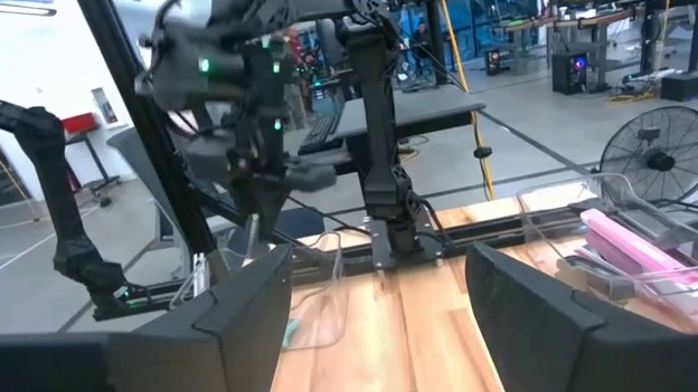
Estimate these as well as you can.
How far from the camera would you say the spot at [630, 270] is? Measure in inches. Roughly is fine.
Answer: The spot at [630, 270] is at a depth of 19 inches.
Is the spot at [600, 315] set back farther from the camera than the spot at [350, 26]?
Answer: No
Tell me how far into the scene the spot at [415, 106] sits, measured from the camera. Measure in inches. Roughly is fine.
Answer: The depth at the spot at [415, 106] is 49 inches.
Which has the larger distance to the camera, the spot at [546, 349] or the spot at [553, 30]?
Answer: Checking the spot at [546, 349] against the spot at [553, 30], the farther from the camera turns out to be the spot at [553, 30].
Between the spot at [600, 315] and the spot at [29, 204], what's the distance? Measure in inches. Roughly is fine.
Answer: The 3D distance between the spot at [600, 315] and the spot at [29, 204] comes to 253 inches.
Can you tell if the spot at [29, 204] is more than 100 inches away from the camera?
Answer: Yes
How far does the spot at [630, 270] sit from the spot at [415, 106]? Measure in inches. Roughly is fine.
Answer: Going straight from the spot at [415, 106] to the spot at [630, 270] covers 35 inches.
